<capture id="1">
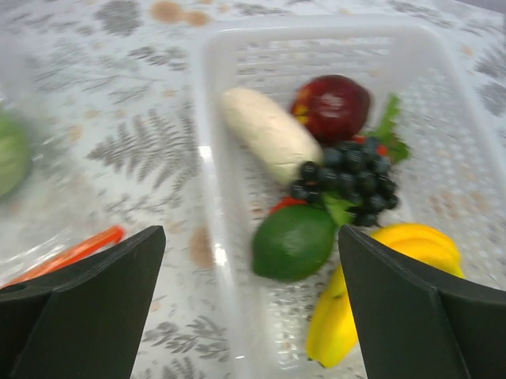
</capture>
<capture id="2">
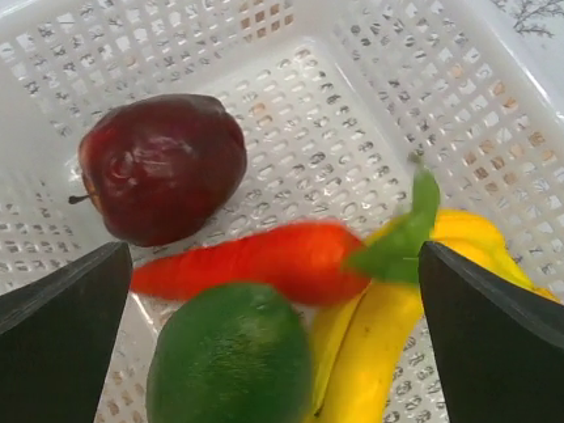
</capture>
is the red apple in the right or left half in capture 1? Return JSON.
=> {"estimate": "right"}
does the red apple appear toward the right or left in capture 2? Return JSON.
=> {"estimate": "left"}
